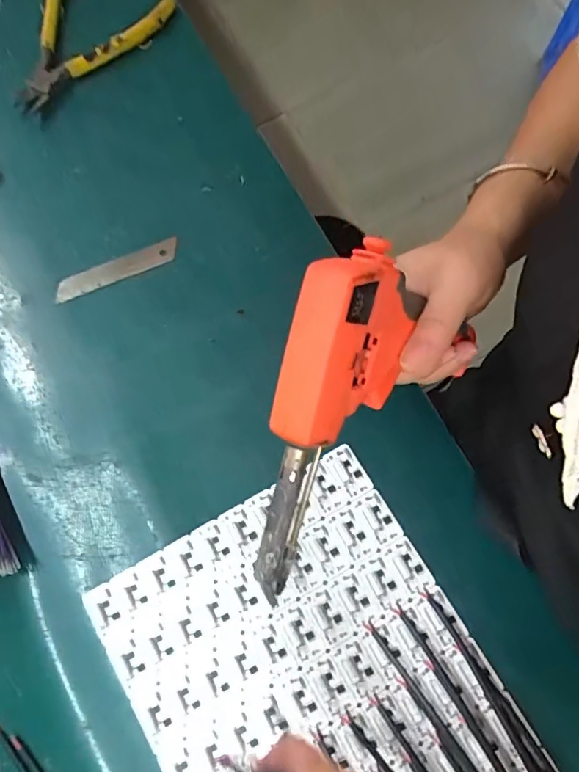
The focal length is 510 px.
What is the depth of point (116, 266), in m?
0.38
